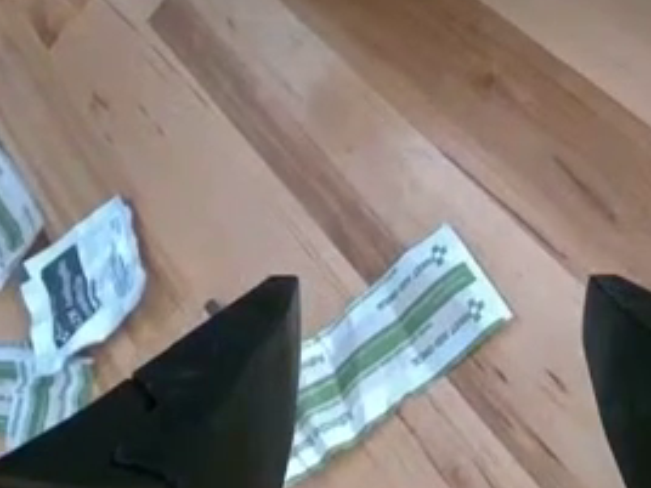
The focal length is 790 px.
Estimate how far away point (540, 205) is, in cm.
22.0
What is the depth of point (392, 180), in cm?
24.6
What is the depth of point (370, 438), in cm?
22.2
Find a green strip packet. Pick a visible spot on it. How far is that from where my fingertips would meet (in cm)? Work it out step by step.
Where the fingertips would meet: at (457, 304), depth ~ 10.9 cm
Green strip packet: at (402, 328), depth ~ 22.7 cm
Forward = object depth - fingertip depth = 22.7 - 10.9 = 11.8 cm
Right of the fingertips ~ -0.4 cm
Down from the fingertips ~ 2.7 cm
Total distance = sqrt(forward**2 + right**2 + down**2) = sqrt(11.8**2 + (-0.4)**2 + 2.7**2) = 12.1 cm
